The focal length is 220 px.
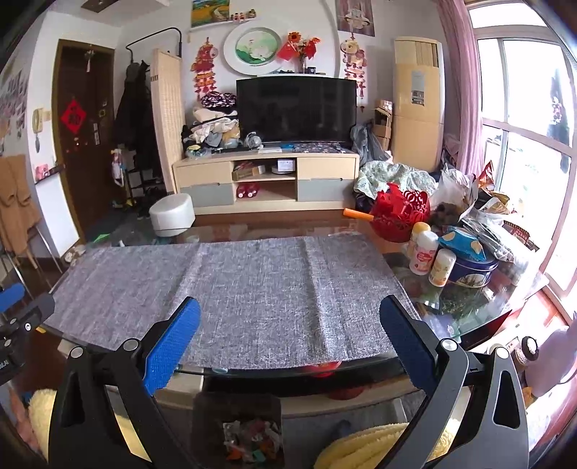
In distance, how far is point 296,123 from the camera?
1807 mm

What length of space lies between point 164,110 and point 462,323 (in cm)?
202.4

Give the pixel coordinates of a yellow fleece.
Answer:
[361, 447]

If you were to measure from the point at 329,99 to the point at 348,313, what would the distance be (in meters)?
1.93

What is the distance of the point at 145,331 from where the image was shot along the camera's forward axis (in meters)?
0.35

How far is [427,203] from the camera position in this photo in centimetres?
54.3

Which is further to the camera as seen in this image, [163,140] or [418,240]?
[163,140]

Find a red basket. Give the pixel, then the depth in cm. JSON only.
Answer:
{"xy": [400, 213], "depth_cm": 58.9}

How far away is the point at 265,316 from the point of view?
40.8cm

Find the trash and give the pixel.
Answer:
(252, 444)

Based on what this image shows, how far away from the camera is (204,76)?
1.61 metres

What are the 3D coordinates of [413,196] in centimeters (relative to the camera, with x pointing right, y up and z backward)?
(42.0, 13.8, -65.4)

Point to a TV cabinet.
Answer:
(267, 180)

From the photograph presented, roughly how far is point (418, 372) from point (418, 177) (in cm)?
182.4

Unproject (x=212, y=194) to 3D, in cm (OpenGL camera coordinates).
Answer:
(-61.6, 34.5, -170.6)

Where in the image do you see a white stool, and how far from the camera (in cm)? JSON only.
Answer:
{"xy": [171, 215], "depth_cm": 131.8}

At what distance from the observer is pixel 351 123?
181.4 centimetres

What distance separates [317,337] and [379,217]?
405mm

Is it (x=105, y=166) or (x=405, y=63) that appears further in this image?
(x=105, y=166)

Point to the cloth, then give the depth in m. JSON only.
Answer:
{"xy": [252, 289], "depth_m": 0.476}

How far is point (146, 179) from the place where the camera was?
1952 mm

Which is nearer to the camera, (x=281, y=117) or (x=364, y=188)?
(x=364, y=188)

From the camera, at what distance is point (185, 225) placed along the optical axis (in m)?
1.44
